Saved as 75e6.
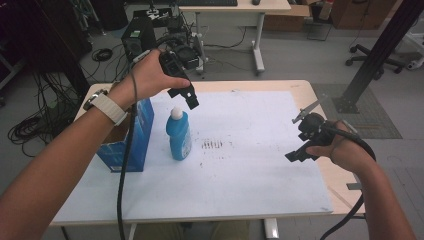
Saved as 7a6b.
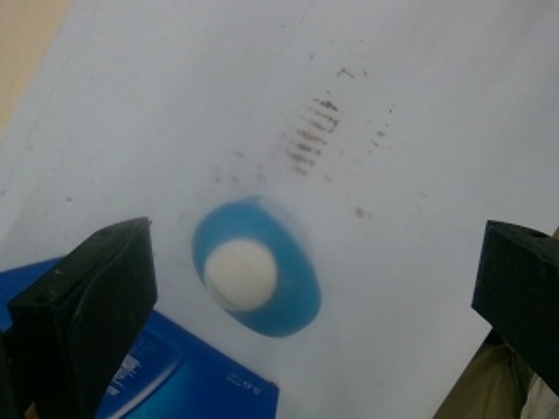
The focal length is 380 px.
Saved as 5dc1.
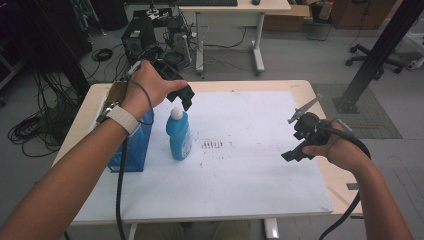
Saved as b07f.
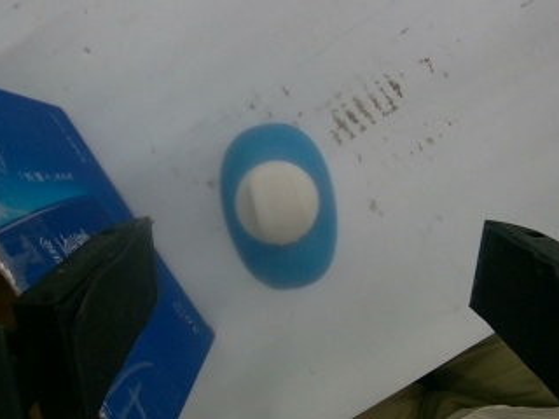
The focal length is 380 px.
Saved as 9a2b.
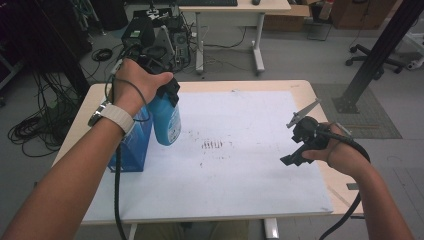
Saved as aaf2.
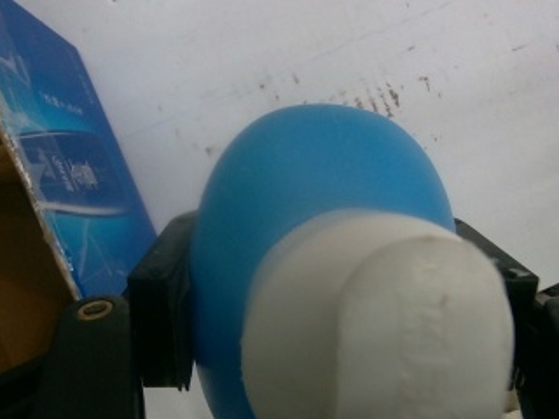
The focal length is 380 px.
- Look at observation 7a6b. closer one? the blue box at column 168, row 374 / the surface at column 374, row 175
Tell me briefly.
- The blue box at column 168, row 374 is closest.
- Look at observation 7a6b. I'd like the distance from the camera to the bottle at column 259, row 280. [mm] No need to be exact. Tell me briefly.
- The depth is 170 mm.
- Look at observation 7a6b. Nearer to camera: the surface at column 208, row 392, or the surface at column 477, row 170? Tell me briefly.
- The surface at column 208, row 392 is closest.
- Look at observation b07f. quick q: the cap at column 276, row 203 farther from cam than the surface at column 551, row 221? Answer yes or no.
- No
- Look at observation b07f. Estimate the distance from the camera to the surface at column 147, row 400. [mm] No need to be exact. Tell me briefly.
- Its depth is about 213 mm.
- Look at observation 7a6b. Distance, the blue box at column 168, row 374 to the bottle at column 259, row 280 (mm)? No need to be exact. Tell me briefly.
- Around 170 mm.
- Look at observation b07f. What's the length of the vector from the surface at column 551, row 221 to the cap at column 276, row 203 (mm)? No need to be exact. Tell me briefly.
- Looks like 316 mm.
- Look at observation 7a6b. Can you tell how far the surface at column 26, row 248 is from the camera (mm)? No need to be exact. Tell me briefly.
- Roughly 375 mm.
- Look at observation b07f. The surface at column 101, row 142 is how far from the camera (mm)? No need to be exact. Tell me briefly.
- 332 mm from the camera.
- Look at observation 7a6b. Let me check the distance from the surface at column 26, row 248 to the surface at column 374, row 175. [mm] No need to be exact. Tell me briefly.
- It comes to 349 mm.
